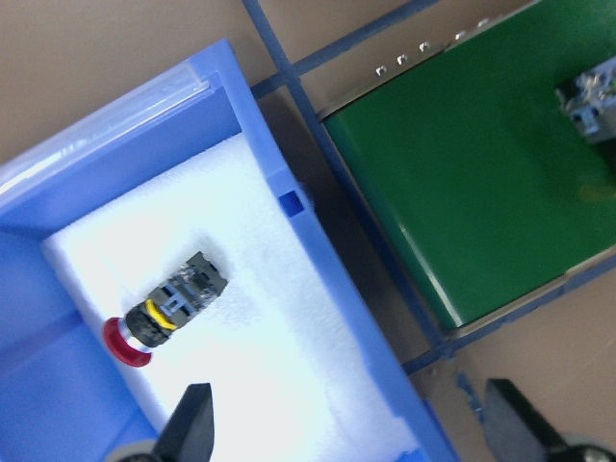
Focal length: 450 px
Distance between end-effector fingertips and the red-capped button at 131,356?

17.7 centimetres

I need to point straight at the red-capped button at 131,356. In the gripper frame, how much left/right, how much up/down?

12.7 centimetres to the left, then 3.5 centimetres down

